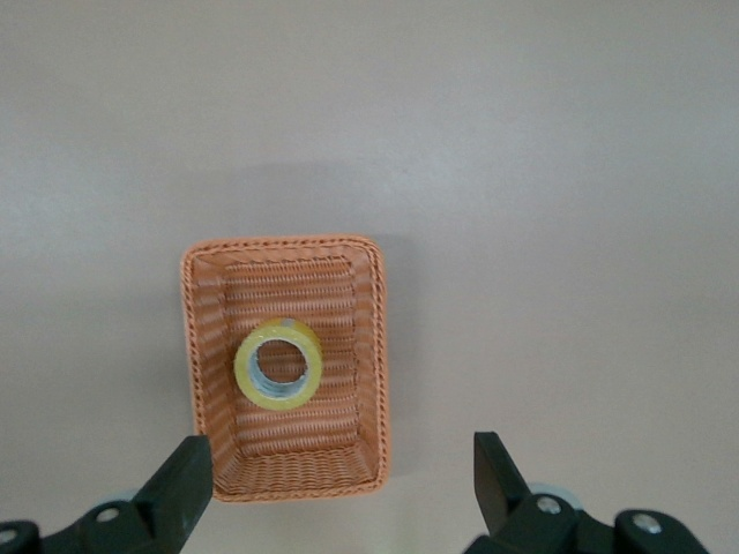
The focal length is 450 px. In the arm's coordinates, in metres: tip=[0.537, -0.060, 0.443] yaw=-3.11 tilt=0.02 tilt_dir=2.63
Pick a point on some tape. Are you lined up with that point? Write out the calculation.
Tape: pixel (270, 395)
Where the gripper would land: (355, 283)
Offset right in the picture ≈ -0.113 m
Offset up in the picture ≈ -0.139 m
Picture right, in the arm's axes = (cos(yaw), sin(yaw)) = (cos(-3.11), sin(-3.11)) = (-1.000, -0.032)
Picture up, in the arm's axes = (-sin(yaw), cos(yaw)) = (0.032, -1.000)
Move = offset right × picture right + offset up × picture up = -0.113 × (-1.000, -0.032) + (-0.139) × (0.032, -1.000) = (0.109, 0.143) m
Goal = tip + move = (0.537, -0.060) + (0.109, 0.143) = (0.646, 0.083) m
Length of the move = √(0.109² + 0.143²) = 0.180 m
Lined up (within 0.02 m)? 0.180 ≥ 0.02, so no
